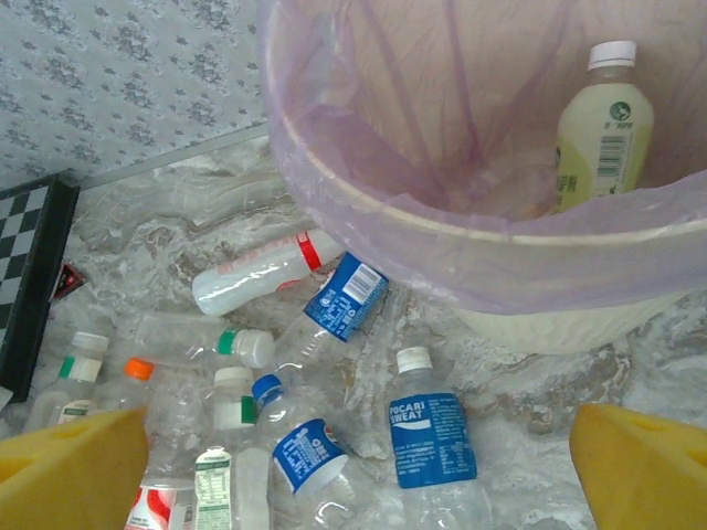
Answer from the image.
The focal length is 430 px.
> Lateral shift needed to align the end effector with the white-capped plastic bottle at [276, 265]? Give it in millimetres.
84 mm left.
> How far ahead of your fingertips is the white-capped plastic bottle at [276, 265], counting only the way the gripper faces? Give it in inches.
~14.0 in.
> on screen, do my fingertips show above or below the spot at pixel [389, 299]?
Below.
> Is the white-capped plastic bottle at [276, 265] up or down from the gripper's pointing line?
Down.
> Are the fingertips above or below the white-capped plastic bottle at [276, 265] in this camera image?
Below.
